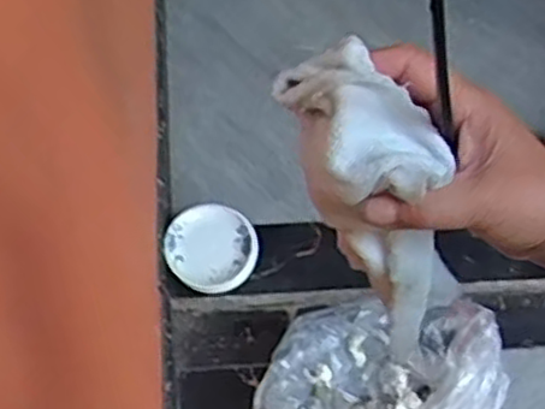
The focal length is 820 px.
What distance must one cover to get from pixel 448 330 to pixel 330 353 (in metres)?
0.215

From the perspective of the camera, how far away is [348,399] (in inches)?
56.75

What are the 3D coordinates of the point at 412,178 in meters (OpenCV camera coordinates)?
(0.058, -0.011, 0.340)

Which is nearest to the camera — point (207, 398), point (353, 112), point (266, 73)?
point (353, 112)

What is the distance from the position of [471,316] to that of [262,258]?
406 millimetres

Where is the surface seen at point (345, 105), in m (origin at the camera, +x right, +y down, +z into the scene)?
(0.031, -0.042, 0.349)

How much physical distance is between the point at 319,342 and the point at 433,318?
21.0 cm

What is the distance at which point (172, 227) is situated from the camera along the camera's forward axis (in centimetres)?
152.4

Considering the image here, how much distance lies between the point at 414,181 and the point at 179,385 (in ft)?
4.028

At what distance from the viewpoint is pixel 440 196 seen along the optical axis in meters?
0.346

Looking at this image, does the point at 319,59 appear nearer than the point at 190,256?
Yes

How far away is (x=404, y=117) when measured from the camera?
361 millimetres

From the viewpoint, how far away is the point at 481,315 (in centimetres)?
139.2

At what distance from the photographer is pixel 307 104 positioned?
1.199 ft

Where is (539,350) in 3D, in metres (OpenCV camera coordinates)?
(0.498, 0.272, 1.493)

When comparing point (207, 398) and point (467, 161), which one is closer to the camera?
point (467, 161)

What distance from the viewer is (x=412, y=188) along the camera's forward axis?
0.340 m

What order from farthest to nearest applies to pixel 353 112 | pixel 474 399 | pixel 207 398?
pixel 207 398
pixel 474 399
pixel 353 112

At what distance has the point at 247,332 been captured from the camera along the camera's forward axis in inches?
61.26

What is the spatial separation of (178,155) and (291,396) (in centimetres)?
54.2

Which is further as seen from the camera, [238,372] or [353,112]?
[238,372]

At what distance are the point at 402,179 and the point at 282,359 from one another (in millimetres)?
1121

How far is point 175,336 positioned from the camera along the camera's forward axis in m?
1.524
